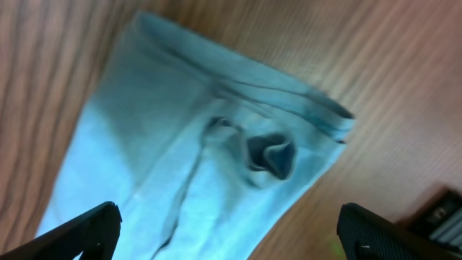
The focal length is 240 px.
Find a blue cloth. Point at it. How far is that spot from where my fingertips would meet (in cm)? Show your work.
Where the fingertips would meet: pixel (228, 215), depth ≈ 9.5 cm
Blue cloth: pixel (209, 136), depth ≈ 15.4 cm
Ahead = object depth − fingertip depth = 15.4 − 9.5 = 5.9 cm
Right of the fingertips ≈ -1.2 cm
Down from the fingertips ≈ -3.0 cm
Straight-line distance = √(ahead² + right² + down²) = √(5.9² + (-1.2)² + (-3.0)²) = 6.7 cm
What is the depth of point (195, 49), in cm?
13.0
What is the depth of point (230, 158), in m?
0.162
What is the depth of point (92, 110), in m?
0.139
